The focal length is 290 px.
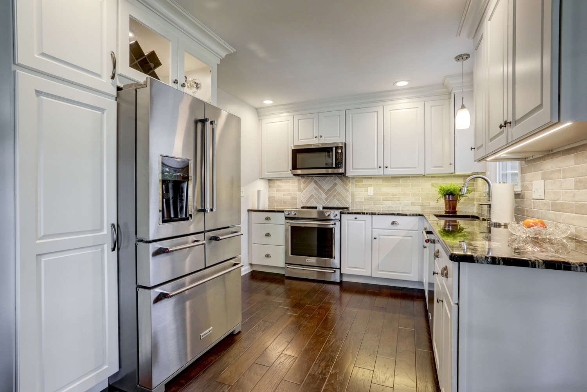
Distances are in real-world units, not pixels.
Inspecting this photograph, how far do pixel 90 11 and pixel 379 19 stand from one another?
1819 millimetres

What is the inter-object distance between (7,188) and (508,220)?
2.77 meters

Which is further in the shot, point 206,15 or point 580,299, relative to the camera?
point 206,15

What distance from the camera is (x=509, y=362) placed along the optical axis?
1078 millimetres

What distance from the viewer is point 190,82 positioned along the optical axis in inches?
86.9

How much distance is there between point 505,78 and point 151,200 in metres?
1.89

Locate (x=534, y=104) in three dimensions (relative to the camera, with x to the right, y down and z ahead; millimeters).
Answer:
(879, -333, 1065)

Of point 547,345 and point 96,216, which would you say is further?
point 96,216

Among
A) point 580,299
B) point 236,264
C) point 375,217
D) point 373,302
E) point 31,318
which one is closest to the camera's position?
point 580,299

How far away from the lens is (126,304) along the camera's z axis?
1623 mm

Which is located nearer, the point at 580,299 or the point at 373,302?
the point at 580,299

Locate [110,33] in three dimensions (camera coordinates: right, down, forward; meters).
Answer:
(-1.00, -0.88, 1.59)

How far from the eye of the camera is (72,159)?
1415 mm

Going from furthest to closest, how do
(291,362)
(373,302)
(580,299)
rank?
(373,302) > (291,362) > (580,299)

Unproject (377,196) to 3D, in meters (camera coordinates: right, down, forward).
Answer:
(1.17, 0.00, 4.07)

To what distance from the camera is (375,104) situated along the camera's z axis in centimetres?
379

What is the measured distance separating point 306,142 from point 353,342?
2.73 metres

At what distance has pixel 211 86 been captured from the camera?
8.04 ft

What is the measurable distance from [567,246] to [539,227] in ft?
0.39

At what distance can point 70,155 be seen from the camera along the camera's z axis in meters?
1.40

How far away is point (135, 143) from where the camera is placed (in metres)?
1.59

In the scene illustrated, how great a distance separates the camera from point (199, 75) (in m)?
2.35

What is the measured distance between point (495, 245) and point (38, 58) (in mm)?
2151
